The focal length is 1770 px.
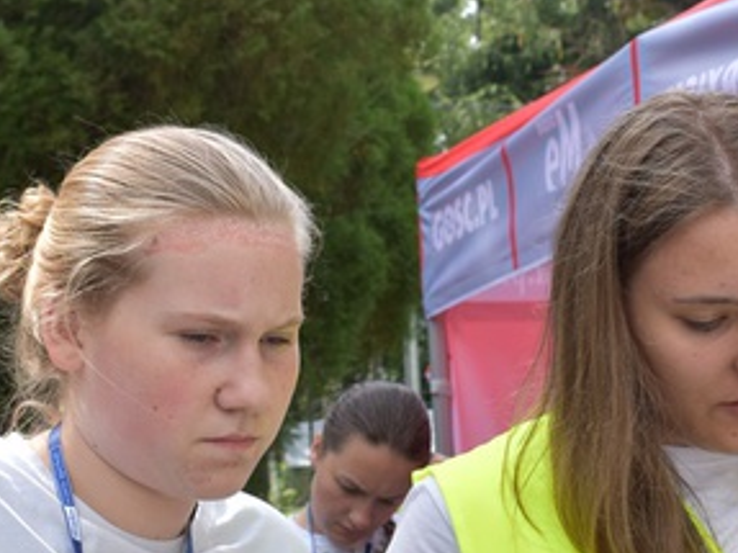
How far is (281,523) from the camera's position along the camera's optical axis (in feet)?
6.04

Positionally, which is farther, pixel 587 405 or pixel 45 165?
pixel 45 165

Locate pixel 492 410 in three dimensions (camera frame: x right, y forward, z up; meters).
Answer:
(0.52, 7.41, -0.56)

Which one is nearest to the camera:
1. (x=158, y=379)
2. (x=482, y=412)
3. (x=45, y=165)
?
(x=158, y=379)

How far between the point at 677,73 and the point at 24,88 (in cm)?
486

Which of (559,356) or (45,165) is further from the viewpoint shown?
(45,165)

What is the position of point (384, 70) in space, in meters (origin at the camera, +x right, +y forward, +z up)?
(0.10, 11.26, 1.29)

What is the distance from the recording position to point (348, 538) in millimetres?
4559

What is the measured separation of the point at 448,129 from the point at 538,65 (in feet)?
8.01

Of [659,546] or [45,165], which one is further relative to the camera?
[45,165]

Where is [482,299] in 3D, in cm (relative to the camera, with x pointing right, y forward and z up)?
(49, 758, -10)

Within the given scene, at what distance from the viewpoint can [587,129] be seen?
5.32 meters

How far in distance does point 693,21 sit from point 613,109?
61cm

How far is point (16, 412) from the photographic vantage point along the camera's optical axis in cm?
193

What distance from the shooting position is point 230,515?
1791 mm

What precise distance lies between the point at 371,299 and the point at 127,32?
423 centimetres

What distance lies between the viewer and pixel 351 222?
40.2 feet

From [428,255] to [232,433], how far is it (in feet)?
19.2

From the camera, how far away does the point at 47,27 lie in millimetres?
9014

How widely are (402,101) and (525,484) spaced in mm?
11691

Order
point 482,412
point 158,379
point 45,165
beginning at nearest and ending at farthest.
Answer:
1. point 158,379
2. point 482,412
3. point 45,165

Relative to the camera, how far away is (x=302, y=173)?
10023 mm

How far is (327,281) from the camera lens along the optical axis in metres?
11.9
